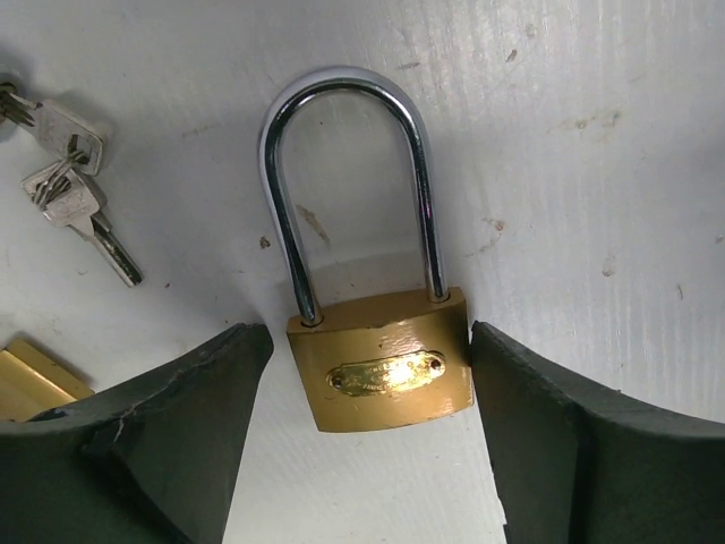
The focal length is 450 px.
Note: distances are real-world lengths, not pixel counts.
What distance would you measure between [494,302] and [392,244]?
0.136 ft

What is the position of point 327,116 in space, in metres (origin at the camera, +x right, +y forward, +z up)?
(-0.009, 0.118, 0.043)

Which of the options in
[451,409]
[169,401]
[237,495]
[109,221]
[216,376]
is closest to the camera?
[169,401]

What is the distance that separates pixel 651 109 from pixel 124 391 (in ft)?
0.485

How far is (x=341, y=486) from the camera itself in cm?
19.3

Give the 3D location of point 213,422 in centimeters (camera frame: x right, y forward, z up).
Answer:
(-3.6, 10.6, -3.5)

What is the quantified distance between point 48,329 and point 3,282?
20 millimetres

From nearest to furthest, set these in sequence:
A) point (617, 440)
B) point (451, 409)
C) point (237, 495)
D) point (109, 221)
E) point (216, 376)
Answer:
1. point (617, 440)
2. point (216, 376)
3. point (109, 221)
4. point (451, 409)
5. point (237, 495)

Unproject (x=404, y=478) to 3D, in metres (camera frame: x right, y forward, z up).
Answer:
(0.018, 0.193, -0.088)

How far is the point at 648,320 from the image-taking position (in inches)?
6.17

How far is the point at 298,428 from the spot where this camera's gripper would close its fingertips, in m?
0.055

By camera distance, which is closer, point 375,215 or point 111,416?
point 111,416

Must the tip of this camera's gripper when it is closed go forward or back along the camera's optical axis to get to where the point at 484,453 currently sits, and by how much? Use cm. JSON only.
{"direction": "forward", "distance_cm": 3.8}

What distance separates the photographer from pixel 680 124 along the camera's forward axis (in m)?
0.124

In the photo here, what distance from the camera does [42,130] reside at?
11.2 centimetres

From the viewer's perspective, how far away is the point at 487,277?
145mm

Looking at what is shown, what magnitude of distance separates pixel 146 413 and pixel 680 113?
0.493 feet

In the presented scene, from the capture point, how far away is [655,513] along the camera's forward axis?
57 millimetres

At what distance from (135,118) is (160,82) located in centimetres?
1.2

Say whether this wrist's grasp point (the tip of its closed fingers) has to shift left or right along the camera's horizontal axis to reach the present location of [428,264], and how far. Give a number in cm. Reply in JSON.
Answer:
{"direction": "right", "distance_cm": 2.0}

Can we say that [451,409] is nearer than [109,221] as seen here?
No

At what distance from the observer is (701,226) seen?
140 millimetres

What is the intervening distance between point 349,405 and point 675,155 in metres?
0.126

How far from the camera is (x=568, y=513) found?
0.075 meters

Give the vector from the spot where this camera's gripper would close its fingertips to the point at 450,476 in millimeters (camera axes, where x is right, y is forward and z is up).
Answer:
(38, 44, -69)

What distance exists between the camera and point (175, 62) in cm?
11.0

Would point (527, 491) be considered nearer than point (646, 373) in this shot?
Yes
